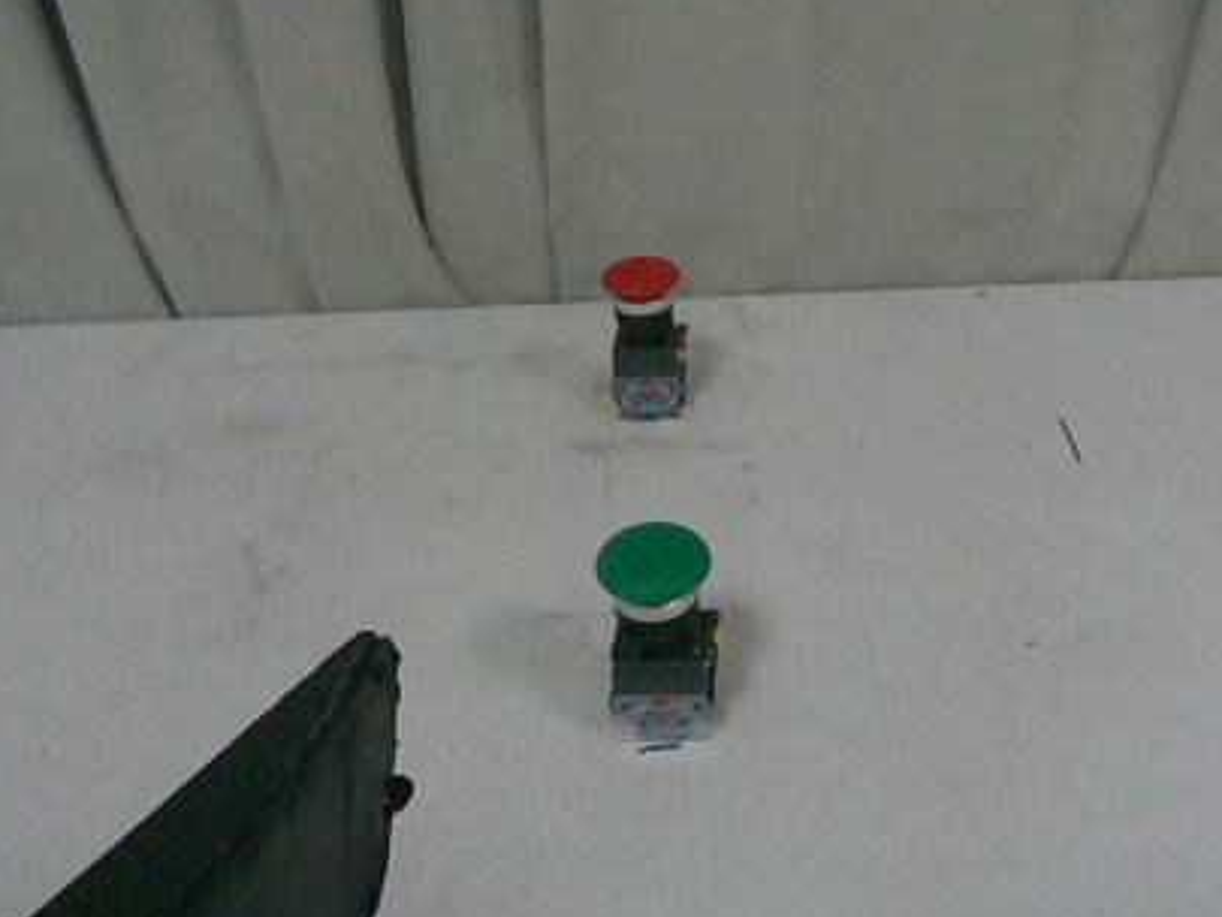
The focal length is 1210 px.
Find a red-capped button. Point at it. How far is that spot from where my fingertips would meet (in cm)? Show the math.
Where the fingertips would meet: pixel (838, 637), depth ≈ 10.0 cm
Red-capped button: pixel (638, 279), depth ≈ 57.3 cm
Ahead = object depth − fingertip depth = 57.3 − 10.0 = 47.3 cm
Right of the fingertips ≈ -5.8 cm
Down from the fingertips ≈ -6.5 cm
Straight-line distance = √(ahead² + right² + down²) = √(47.3² + (-5.8)² + (-6.5)²) = 48.1 cm
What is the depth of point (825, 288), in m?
0.709
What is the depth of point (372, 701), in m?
0.094
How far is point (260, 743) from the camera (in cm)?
8.3
